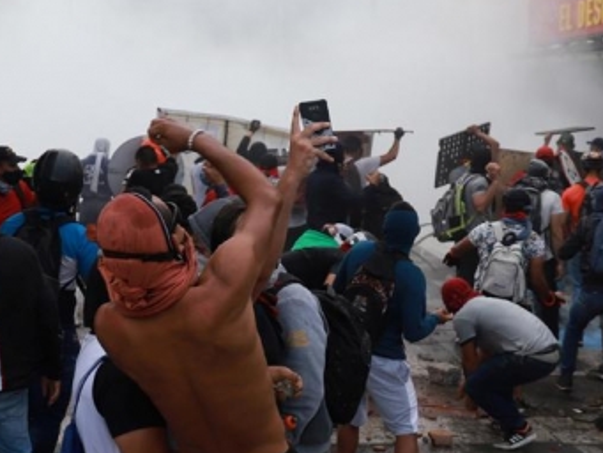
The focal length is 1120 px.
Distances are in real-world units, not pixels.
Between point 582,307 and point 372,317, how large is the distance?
2.99 metres

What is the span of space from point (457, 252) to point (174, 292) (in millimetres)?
5402

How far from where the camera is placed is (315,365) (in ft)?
10.3

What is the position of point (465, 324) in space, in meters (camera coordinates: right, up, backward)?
(0.98, -0.59, -6.77)

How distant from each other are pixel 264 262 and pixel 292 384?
340mm

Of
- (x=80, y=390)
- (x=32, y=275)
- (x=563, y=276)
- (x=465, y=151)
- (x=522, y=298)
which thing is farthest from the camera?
(x=465, y=151)

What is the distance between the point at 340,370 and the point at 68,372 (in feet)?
8.44

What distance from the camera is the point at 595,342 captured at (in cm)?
982

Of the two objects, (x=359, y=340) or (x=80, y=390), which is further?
(x=359, y=340)

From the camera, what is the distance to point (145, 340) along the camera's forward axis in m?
2.62

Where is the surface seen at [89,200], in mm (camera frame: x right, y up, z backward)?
(-1935, 234, -10096)

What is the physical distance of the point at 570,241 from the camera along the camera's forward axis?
7942 millimetres

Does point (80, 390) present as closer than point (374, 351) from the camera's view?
Yes

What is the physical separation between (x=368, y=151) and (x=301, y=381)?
10.6m

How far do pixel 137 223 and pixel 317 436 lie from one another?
3.53 ft

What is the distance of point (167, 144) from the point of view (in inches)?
129

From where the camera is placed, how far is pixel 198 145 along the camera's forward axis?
10.5 ft

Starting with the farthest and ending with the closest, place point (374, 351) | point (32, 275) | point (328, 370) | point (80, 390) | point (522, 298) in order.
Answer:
point (522, 298) → point (374, 351) → point (32, 275) → point (328, 370) → point (80, 390)

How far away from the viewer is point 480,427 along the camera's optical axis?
24.2 ft

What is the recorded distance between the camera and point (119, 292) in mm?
2660

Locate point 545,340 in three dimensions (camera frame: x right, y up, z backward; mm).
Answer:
(1435, -673, -6677)

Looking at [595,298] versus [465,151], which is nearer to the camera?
[595,298]

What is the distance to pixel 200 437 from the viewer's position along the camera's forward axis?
2.66 meters
